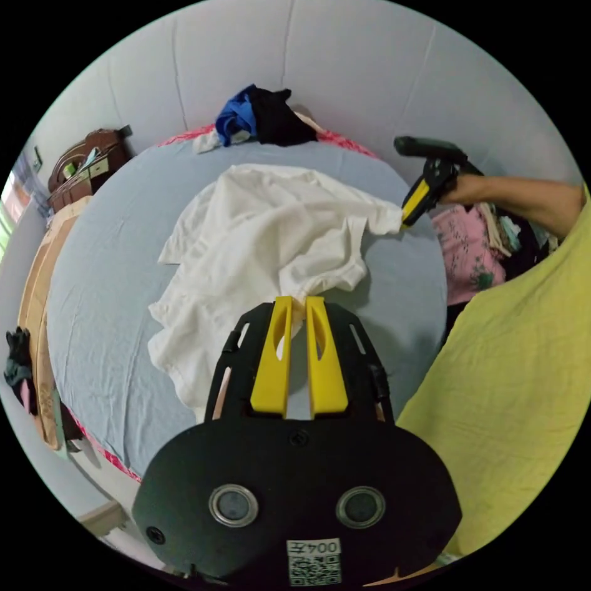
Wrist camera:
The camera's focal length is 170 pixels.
distance from camera to the spot at pixel x=357, y=304 - 0.332 meters.
distance from camera to the spot at pixel x=418, y=365 - 0.292 meters.
distance from camera to the spot at pixel x=387, y=165 - 0.599 meters.
distance from camera to the spot at pixel x=415, y=370 - 0.288 meters.
distance from camera to the spot at pixel x=423, y=330 - 0.322 meters.
distance from camera to the spot at pixel x=400, y=361 - 0.294 meters.
estimated depth of the spot at pixel x=422, y=269 - 0.382 meters.
